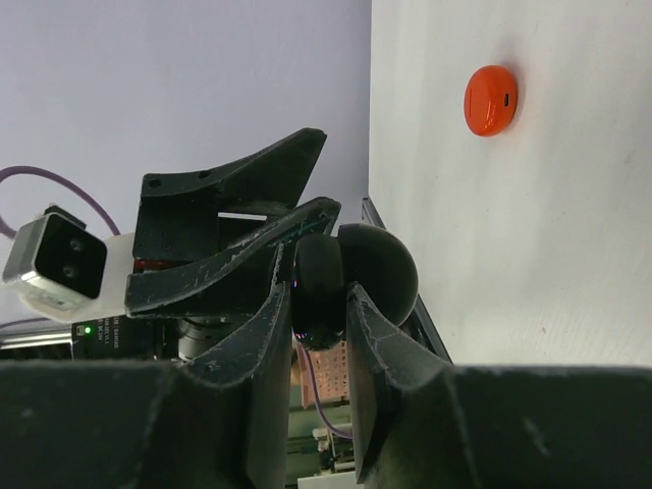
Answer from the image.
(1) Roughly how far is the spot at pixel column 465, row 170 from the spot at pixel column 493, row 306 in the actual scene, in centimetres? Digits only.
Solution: 12.4
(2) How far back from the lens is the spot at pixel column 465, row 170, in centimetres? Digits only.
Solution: 36.1
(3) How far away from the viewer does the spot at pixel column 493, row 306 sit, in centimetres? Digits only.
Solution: 33.1
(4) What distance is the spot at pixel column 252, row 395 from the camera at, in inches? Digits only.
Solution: 2.4
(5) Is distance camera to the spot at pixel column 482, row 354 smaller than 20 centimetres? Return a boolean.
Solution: false
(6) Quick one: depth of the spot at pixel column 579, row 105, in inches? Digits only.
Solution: 8.4
